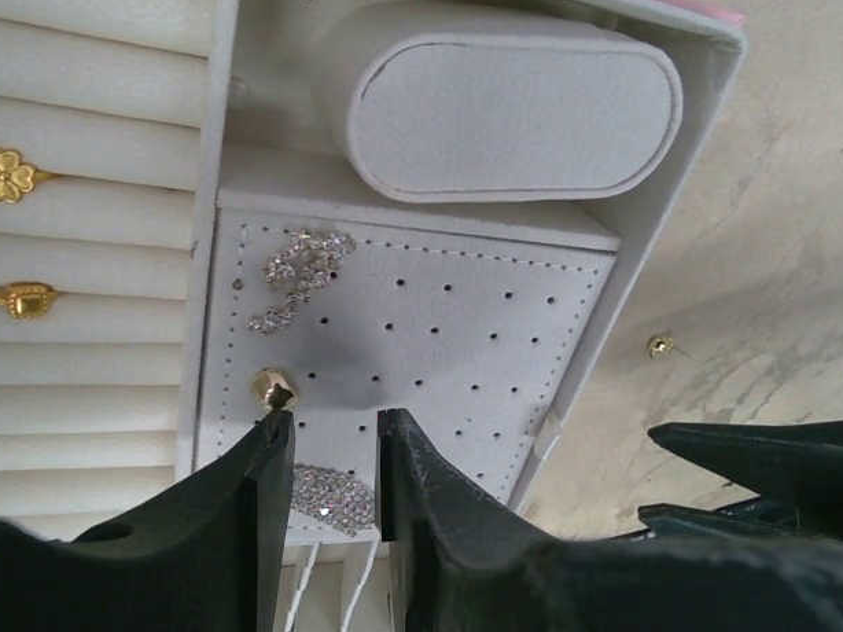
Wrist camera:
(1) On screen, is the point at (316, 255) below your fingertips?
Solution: no
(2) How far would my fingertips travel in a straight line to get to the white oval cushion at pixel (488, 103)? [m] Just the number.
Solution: 0.081
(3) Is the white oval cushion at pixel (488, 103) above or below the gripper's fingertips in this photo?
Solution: above
